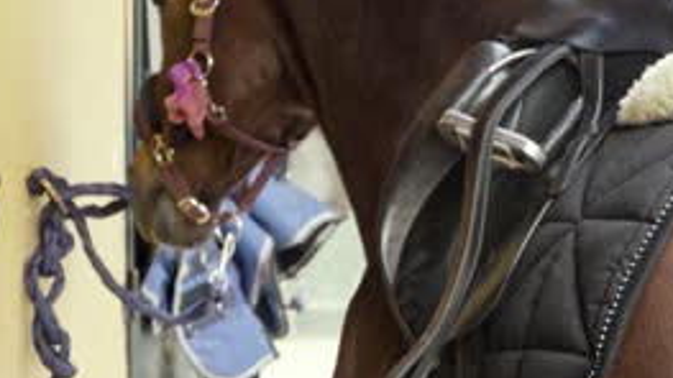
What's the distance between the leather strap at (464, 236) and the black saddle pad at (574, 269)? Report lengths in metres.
0.14 metres
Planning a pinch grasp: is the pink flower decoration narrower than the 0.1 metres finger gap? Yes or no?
yes
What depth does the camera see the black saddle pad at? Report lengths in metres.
2.43 metres
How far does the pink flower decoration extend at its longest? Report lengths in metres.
0.12 metres
